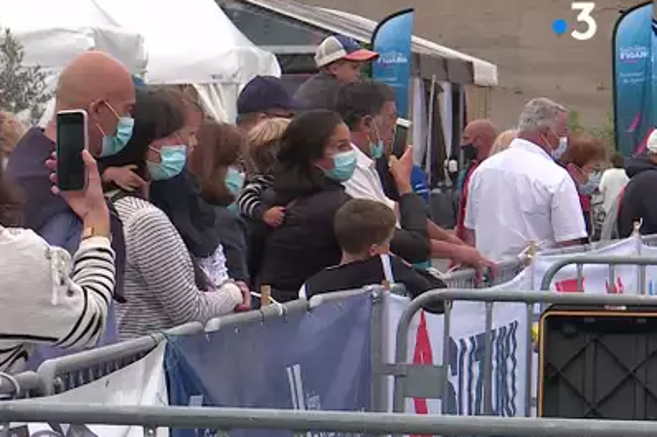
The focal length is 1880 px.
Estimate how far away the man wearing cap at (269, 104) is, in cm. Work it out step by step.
Endpoints: (236, 104), (294, 104)
Real size: about 28.6 cm
Size in the image = 294 - 236 = 58 px
Depth = focal length * real size / size in the image = 1880 * 28.6 / 58 = 927.0 cm
